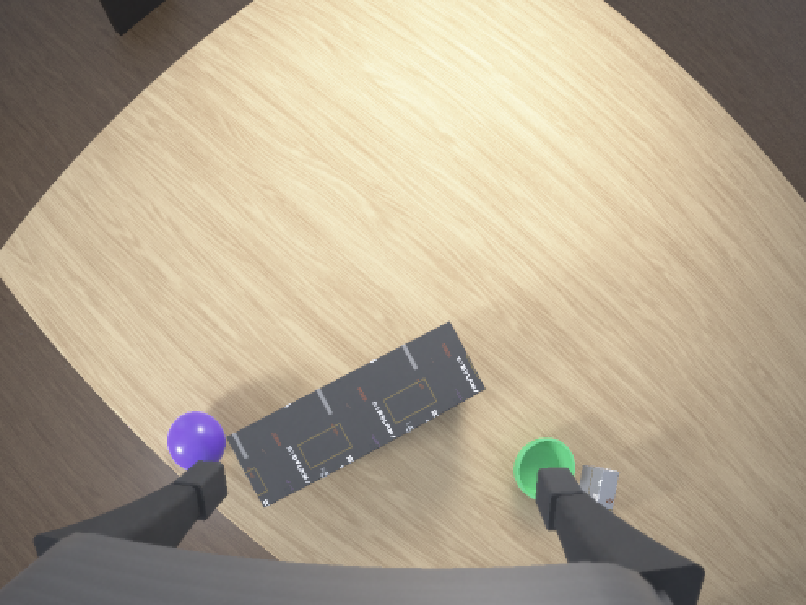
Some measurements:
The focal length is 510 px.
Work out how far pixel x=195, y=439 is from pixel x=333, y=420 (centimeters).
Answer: 13
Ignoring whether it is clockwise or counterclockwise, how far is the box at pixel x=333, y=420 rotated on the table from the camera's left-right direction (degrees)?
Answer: 28
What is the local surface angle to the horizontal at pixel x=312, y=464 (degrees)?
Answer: 0
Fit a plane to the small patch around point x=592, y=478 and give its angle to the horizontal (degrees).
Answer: 89
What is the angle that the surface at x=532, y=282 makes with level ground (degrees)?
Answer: 0
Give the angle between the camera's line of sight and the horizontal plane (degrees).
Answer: 77
